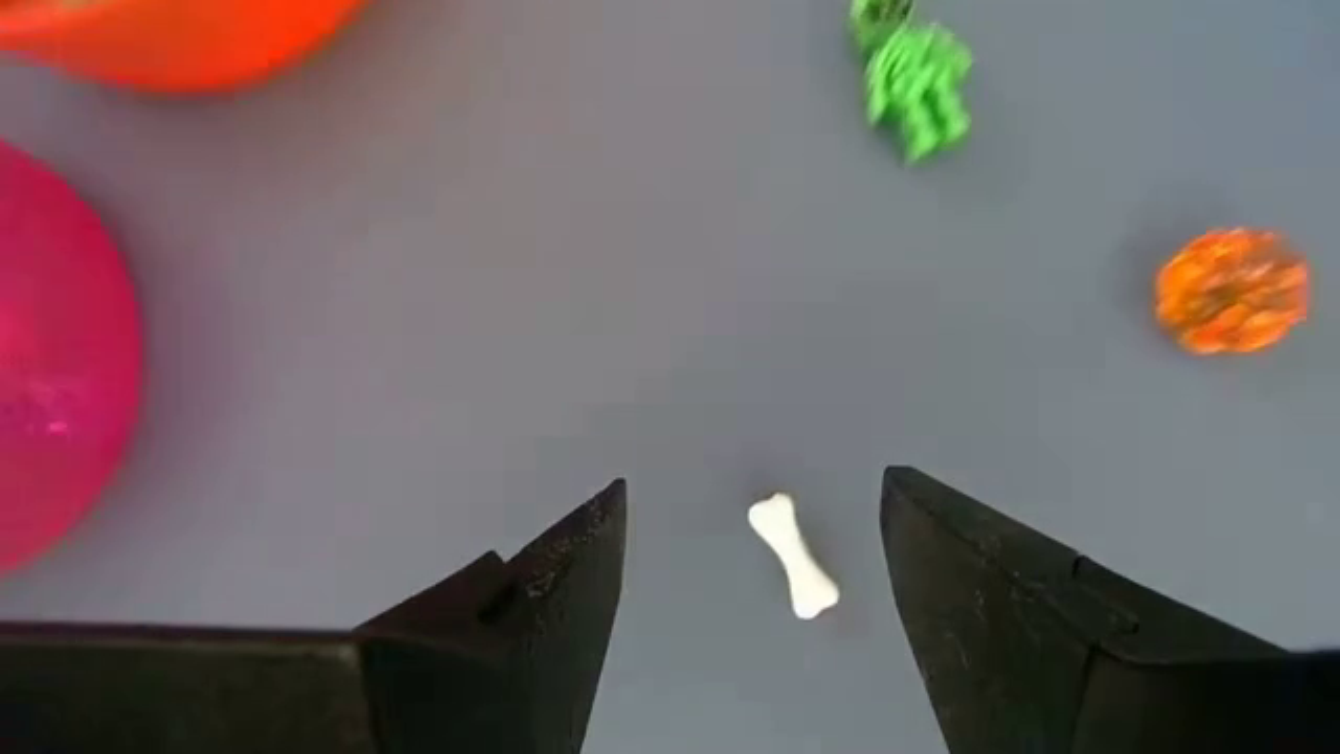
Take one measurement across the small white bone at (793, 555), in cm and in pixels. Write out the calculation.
True size ≈ 2.6 cm
Edges: (764, 496), (821, 610)
Apparent size = √((821 - 764)² + (610 - 496)²) = 127 px
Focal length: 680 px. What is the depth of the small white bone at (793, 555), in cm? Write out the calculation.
Depth = focal length × true size / apparent size = 680 × 2.6 / 127 = 13.9 cm
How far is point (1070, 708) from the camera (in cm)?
6.1
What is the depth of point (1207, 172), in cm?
13.5
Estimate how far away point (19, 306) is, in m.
0.114
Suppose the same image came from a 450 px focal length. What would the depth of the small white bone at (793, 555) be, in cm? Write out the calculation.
Depth = focal length × true size / apparent size = 450 × 2.6 / 127 = 9.2 cm
